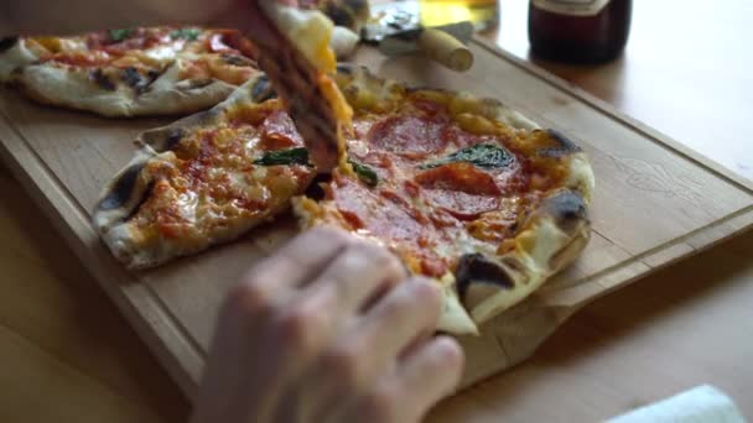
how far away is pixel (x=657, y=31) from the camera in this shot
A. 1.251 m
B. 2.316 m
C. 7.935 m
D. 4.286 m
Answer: A
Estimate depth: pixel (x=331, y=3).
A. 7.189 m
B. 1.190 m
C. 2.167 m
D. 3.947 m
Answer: B
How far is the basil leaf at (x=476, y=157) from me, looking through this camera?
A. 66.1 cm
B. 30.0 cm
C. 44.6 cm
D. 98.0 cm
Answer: D
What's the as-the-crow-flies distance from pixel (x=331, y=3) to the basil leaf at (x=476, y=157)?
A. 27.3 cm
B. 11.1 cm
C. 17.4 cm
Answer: A
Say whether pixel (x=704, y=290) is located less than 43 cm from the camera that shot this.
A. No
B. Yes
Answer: A
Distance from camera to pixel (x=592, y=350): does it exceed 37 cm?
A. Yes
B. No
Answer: A
